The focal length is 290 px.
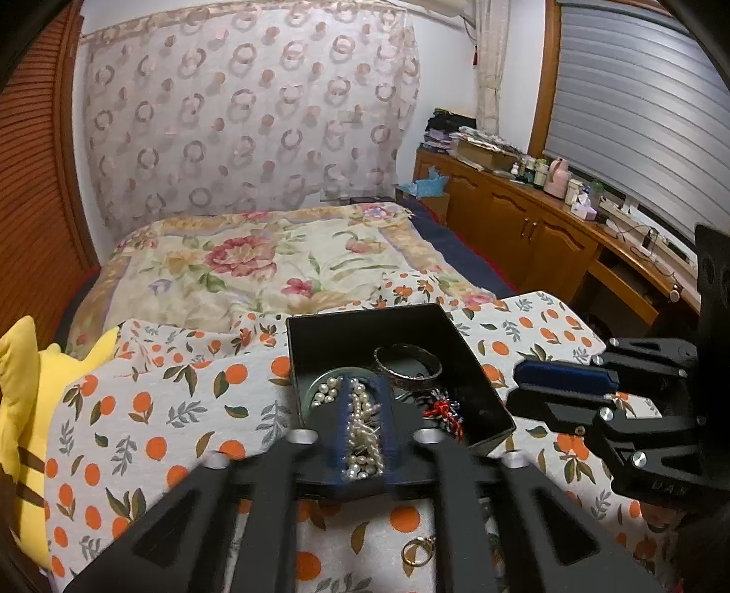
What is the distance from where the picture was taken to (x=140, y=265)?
74.5 centimetres

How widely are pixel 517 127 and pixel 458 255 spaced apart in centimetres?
135.3

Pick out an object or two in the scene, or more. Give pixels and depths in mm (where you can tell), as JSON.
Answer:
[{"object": "black box", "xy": [486, 389], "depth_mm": 178}, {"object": "gold ring", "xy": [418, 551]}]

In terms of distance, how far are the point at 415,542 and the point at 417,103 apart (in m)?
2.327

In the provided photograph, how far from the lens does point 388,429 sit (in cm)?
8.2

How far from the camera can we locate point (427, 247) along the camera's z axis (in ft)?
3.500

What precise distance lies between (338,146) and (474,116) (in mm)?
1146

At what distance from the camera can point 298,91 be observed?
4.753ft

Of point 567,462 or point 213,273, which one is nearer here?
point 567,462

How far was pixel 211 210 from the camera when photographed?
5.502ft

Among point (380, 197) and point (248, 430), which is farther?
point (380, 197)

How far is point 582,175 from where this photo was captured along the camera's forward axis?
1.272 metres

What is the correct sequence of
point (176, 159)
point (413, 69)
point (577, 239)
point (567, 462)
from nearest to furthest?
point (567, 462) < point (577, 239) < point (176, 159) < point (413, 69)

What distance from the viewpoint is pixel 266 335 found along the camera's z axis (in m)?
0.611

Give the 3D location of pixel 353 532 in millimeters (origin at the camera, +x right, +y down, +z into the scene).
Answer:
(-8, 149, 135)

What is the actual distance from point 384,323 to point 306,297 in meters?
0.550

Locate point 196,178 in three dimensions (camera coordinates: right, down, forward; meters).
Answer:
(-1.089, -0.780, 1.501)

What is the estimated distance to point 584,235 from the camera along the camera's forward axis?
39.54 inches
